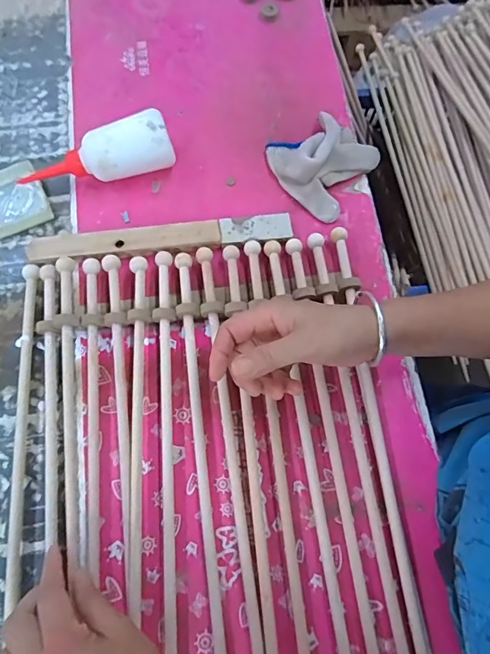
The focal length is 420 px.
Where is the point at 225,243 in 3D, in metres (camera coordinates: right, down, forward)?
(-0.022, -0.094, 0.474)

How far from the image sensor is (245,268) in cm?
47.7

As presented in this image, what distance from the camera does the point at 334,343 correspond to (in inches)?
13.41

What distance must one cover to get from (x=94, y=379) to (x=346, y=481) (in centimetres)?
27.7

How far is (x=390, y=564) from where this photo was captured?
393mm

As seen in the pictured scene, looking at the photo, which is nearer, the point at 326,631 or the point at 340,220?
the point at 326,631

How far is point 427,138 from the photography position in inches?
31.22

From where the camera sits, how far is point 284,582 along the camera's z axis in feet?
1.279

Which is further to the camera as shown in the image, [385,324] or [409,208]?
[409,208]

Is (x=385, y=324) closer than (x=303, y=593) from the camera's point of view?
Yes

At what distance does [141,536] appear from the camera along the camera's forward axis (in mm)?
397

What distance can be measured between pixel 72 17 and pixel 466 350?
652 mm

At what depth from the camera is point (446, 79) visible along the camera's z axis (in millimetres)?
803

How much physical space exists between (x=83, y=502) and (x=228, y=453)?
0.147 m

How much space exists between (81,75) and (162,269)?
0.312 m

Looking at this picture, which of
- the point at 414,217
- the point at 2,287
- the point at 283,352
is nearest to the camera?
the point at 283,352

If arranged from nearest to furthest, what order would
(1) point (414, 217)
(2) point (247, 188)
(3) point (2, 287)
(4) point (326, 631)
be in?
(4) point (326, 631)
(3) point (2, 287)
(2) point (247, 188)
(1) point (414, 217)

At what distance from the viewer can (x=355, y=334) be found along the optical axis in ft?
1.123

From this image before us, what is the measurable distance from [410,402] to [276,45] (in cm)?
48.8

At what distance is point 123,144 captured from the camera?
0.460 metres

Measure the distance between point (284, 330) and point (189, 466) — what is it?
173 mm

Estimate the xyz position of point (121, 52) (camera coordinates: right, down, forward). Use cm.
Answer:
(-16.7, -37.1, 56.8)

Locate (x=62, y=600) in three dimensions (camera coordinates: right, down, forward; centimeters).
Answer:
(-13.8, 20.7, 31.9)
